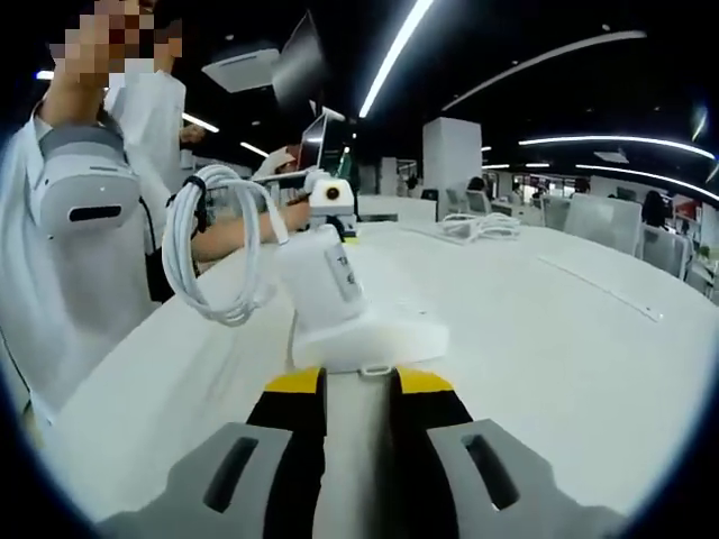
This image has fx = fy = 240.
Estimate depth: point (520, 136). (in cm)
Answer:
387.7 centimeters
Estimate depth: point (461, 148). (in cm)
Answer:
416.1 centimeters
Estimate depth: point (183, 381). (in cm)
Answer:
11.6 centimeters
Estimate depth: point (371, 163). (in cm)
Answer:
544.1 centimeters
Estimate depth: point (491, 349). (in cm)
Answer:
14.9 centimeters
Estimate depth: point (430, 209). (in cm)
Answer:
228.8 centimeters
